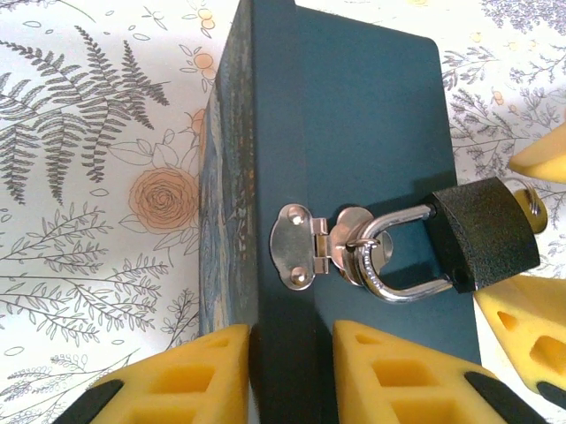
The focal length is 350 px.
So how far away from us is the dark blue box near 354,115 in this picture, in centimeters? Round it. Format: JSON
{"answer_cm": 11}

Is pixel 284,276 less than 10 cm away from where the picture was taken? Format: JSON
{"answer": true}

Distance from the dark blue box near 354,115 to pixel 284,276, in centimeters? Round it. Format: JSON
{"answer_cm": 6}

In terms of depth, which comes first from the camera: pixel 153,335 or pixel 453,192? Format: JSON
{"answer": "pixel 453,192"}

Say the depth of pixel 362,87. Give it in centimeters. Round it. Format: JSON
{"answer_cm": 11}

